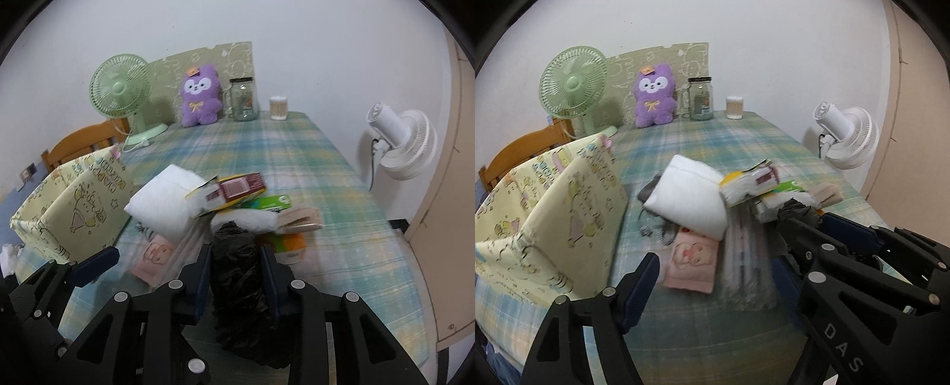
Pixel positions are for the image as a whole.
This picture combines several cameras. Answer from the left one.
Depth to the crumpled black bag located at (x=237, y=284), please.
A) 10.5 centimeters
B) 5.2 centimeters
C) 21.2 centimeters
A
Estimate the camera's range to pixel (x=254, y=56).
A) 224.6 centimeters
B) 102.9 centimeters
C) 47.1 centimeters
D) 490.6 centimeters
C
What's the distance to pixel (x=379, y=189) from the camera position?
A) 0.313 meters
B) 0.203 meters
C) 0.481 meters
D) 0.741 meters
D
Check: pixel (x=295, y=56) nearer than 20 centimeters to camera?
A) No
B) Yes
A
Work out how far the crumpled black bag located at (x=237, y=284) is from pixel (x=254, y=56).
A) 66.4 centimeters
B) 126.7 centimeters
A
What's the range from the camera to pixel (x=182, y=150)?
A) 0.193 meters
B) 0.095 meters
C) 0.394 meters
C
